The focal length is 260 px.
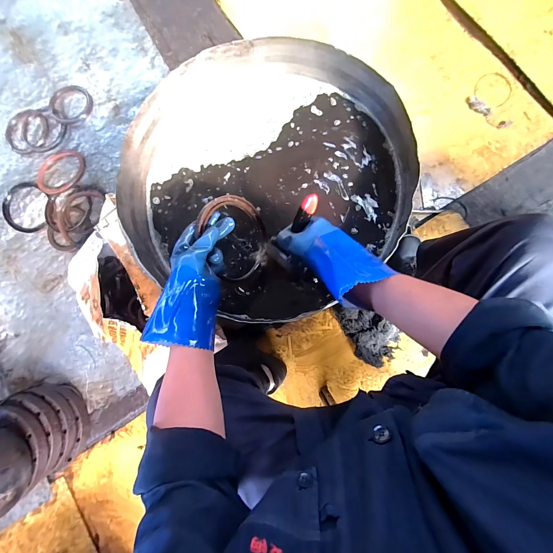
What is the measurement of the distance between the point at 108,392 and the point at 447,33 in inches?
60.81

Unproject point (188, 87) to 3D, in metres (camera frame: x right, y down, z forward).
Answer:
(-0.177, -0.380, 0.528)

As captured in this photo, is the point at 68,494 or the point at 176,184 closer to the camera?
the point at 176,184

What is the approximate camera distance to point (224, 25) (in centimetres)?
92.5

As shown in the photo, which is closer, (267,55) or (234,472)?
(234,472)

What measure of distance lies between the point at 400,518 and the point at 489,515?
0.263 ft

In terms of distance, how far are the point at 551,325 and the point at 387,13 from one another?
1162 mm

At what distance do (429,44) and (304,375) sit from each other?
115.4 cm

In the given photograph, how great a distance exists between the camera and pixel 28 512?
30.31 inches

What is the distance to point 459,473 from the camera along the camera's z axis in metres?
0.17

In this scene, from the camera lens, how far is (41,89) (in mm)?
900

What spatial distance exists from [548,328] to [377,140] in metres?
0.46

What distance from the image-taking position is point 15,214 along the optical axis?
0.84 meters

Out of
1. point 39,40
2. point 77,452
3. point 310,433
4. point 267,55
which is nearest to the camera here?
point 310,433

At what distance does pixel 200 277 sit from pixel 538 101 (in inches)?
44.39

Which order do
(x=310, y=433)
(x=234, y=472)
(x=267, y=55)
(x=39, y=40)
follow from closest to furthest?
(x=234, y=472), (x=310, y=433), (x=267, y=55), (x=39, y=40)

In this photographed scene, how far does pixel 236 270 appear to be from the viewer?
55.0cm

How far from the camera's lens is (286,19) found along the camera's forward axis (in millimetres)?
955

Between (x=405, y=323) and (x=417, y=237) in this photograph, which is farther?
(x=417, y=237)

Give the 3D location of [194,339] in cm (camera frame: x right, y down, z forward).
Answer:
(-11.3, 8.7, 36.0)

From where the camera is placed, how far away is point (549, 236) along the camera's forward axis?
0.36m

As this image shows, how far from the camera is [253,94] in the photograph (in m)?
0.57

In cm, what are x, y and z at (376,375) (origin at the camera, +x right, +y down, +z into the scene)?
(29.6, 29.1, 77.4)
